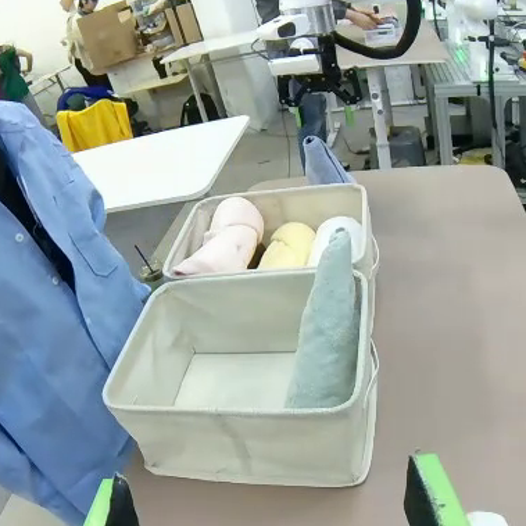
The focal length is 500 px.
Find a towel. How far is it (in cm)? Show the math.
Pixel: (324, 374)
Edge pixels: (303, 316), (358, 327)
Apparent size = √((358 − 303)² + (327 − 316)²) = 56 px
True size ≈ 6.2 cm
Depth = focal length × true size / apparent size = 500 × 6.2 / 56 = 55.4 cm
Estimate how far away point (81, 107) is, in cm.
360.3
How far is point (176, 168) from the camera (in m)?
1.411
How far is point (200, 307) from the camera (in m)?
0.691
